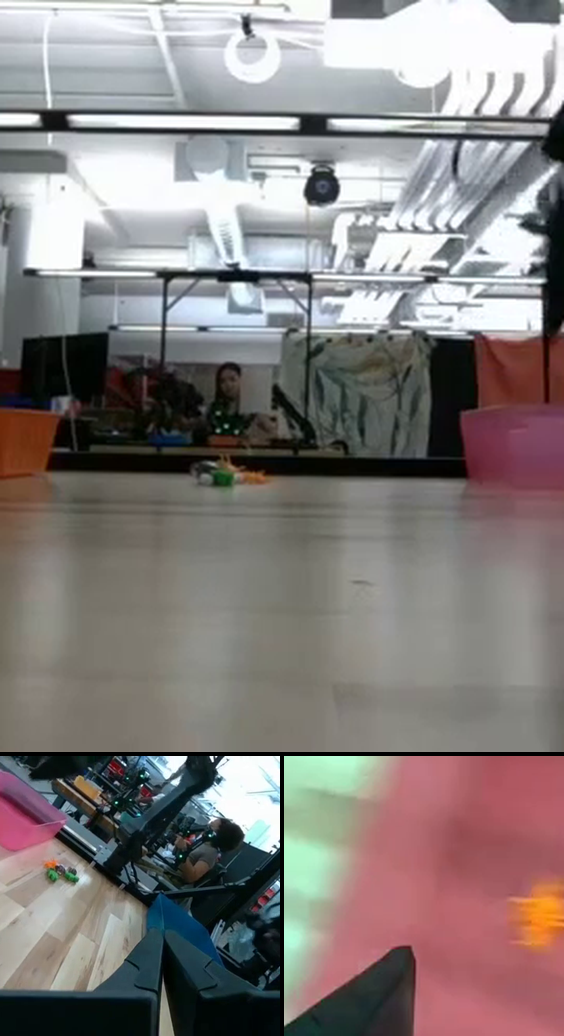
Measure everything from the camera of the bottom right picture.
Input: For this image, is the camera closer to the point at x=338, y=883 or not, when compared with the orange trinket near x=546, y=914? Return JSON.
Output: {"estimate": false}
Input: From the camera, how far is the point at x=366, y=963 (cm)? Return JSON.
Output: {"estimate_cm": 24.4}
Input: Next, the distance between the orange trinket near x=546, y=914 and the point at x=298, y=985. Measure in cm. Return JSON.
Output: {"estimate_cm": 12.6}
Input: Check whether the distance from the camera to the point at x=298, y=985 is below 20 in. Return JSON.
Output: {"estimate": true}
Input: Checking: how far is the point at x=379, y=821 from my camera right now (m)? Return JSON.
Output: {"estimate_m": 0.249}
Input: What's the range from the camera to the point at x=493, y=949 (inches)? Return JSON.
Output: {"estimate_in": 8.8}
